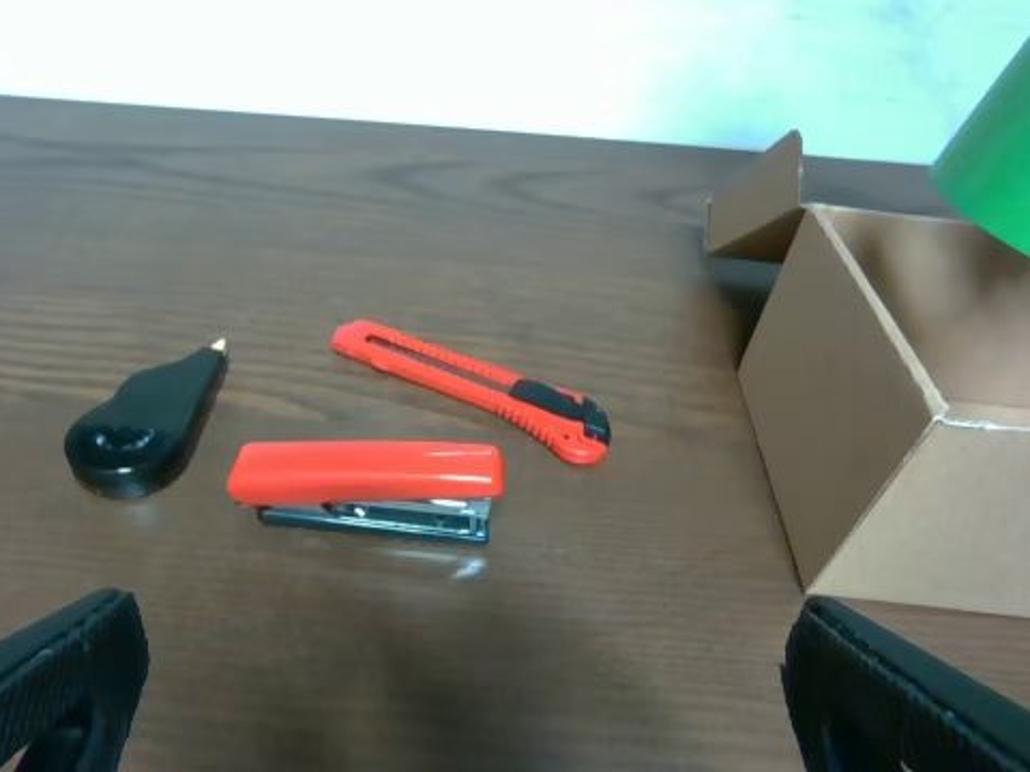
Which has the larger depth value, the red stapler @ <363, 485> or the red box cutter @ <554, 414>? The red box cutter is further.
Length of the red stapler @ <363, 485> in mm? Around 99 mm long.
